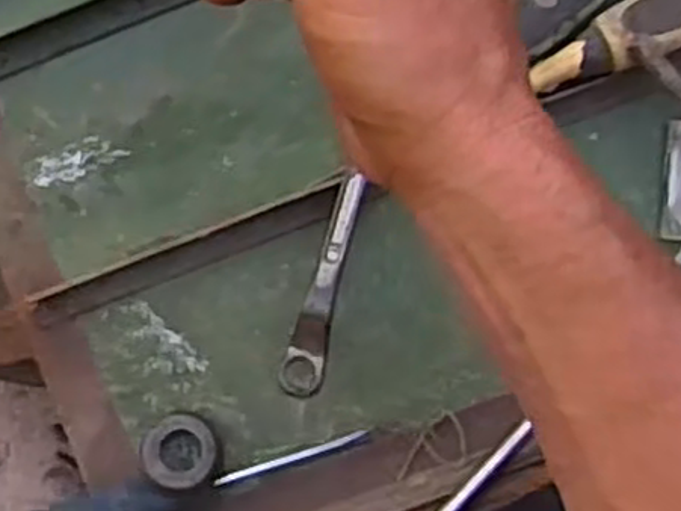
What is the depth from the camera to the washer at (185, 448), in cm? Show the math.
Edges: (139, 453), (221, 453)
Actual size across the view ~ 4.0 cm
Size in the image = 221 - 139 = 82 px
Focal length ~ 1050 px
Distance from the camera = focal length * actual size / size in the image = 1050 * 4.0 / 82 = 51.2 cm
